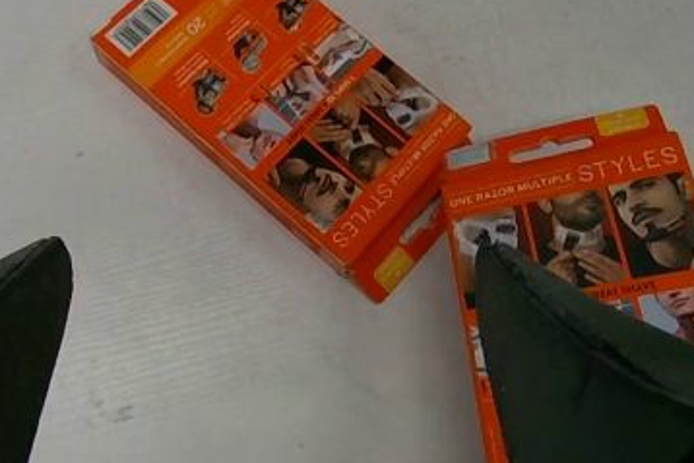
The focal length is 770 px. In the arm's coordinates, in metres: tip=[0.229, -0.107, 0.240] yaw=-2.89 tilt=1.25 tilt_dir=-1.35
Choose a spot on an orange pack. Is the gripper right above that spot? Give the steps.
Orange pack: pixel (276, 90)
Going straight down, the gripper lands at: (251, 370)
Offset right in the image ≈ 0.007 m
Offset up in the image ≈ 0.135 m
Image right, in the arm's axes = (cos(yaw), sin(yaw)) = (cos(-2.89), sin(-2.89)) = (-0.969, -0.249)
Image up, in the arm's axes = (-sin(yaw), cos(yaw)) = (0.249, -0.969)
Move = offset right · image right + offset up · image up = 0.007 · (-0.969, -0.249) + 0.135 · (0.249, -0.969) = (0.027, -0.133) m
Target = tip + move = (0.229, -0.107) + (0.027, -0.133) = (0.256, -0.240) m
Length of the move = √(0.027² + (-0.133)²) = 0.136 m
Lined up (within 0.02 m)? 0.136 ≥ 0.02, so no
